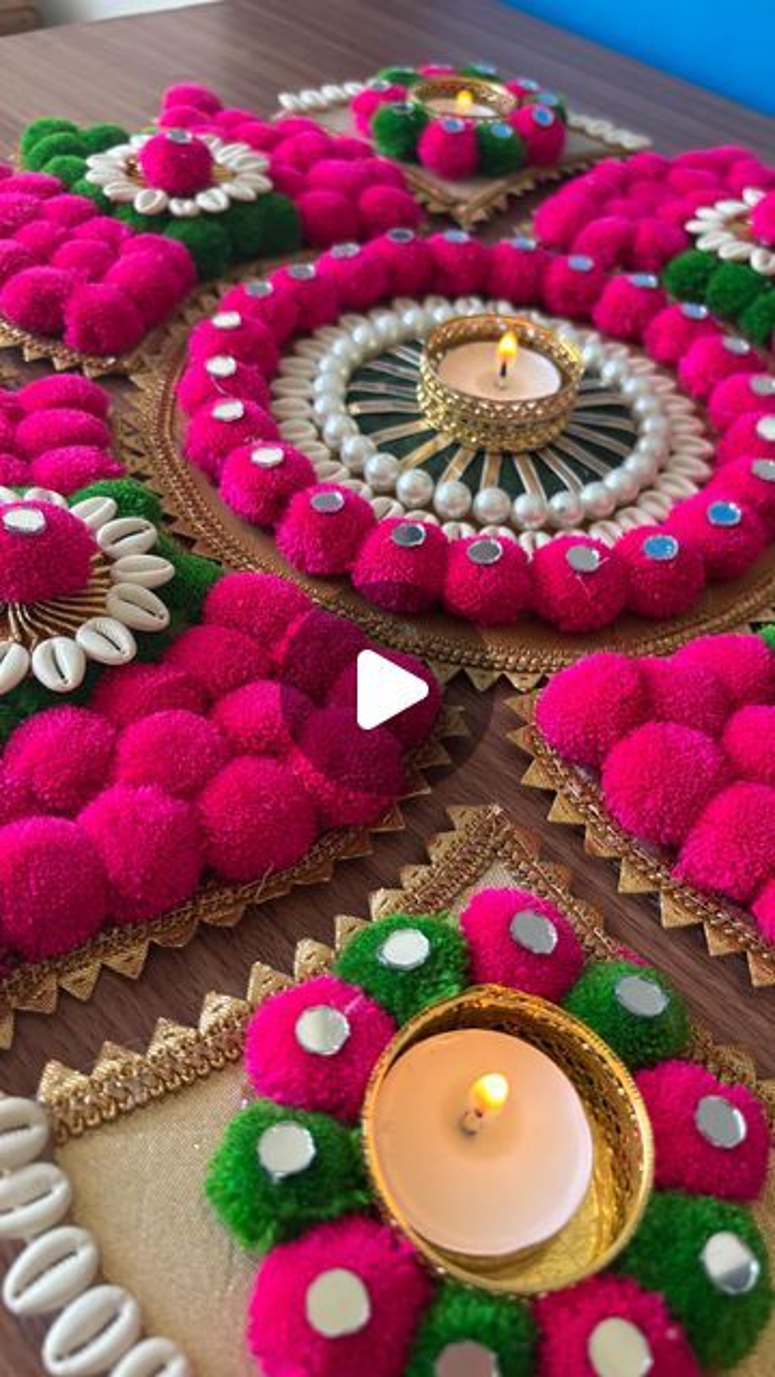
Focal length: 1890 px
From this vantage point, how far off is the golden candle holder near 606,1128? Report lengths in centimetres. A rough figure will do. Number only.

33

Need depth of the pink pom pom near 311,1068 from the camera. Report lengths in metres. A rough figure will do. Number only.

0.32

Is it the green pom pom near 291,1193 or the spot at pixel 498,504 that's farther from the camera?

spot at pixel 498,504

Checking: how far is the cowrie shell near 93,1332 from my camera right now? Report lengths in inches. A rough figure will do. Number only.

12

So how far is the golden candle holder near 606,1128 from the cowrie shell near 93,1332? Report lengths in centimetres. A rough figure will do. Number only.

9

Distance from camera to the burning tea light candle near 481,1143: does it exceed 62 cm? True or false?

False

